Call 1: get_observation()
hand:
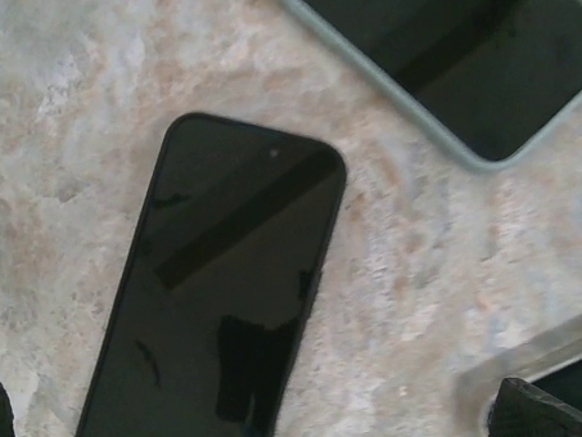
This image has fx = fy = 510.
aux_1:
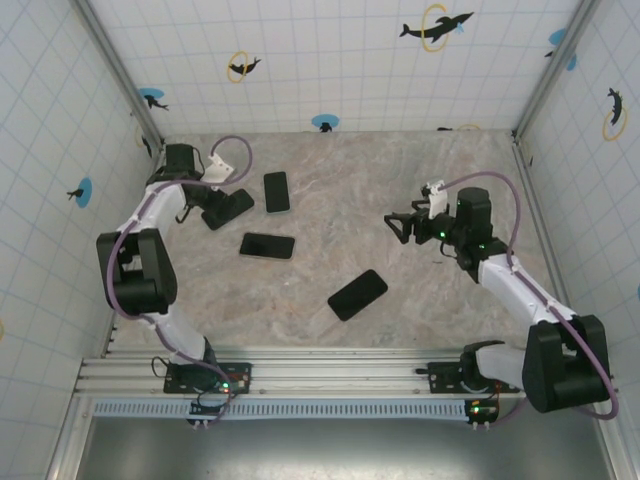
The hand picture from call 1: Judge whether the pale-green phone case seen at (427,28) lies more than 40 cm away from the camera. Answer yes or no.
no

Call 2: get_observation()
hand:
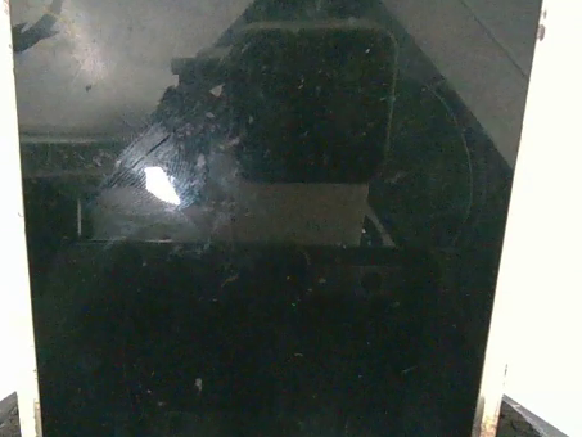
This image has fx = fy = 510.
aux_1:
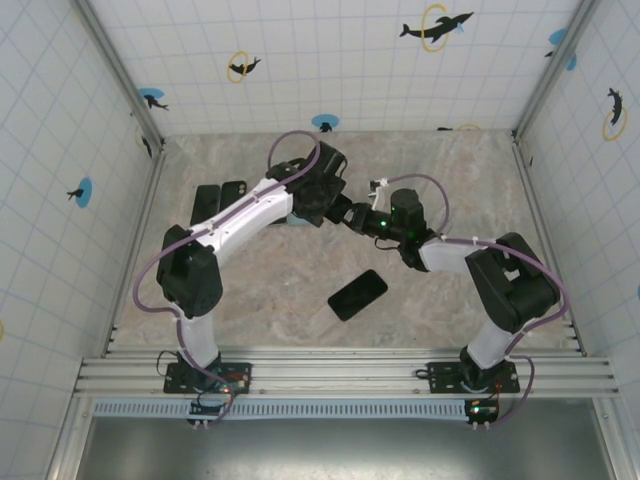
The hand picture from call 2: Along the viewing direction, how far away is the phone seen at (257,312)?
roughly 7.5 cm

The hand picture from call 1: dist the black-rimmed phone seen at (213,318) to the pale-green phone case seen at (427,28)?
roughly 13.7 cm

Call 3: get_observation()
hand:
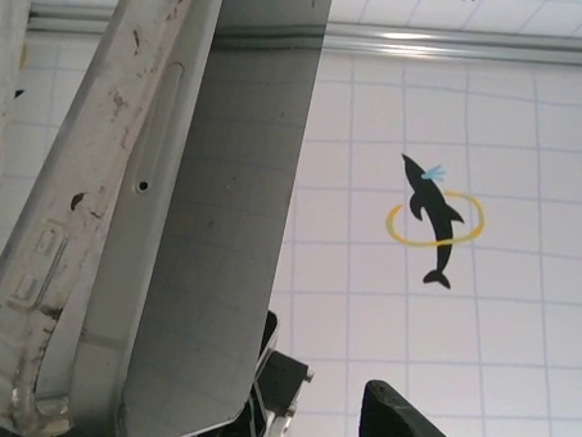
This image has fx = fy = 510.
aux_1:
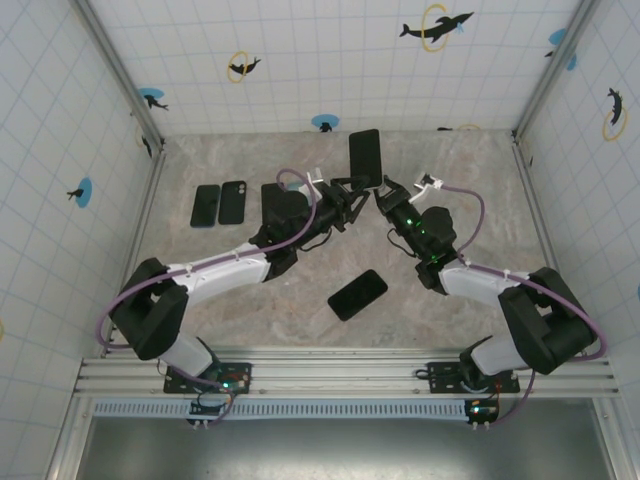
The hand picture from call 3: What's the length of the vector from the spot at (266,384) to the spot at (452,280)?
roughly 54.1 cm

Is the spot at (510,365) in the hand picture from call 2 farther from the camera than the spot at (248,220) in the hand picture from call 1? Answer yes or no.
yes

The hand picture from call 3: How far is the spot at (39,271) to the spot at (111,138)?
roughly 2.0 cm

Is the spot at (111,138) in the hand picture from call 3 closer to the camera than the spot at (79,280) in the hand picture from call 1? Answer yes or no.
yes

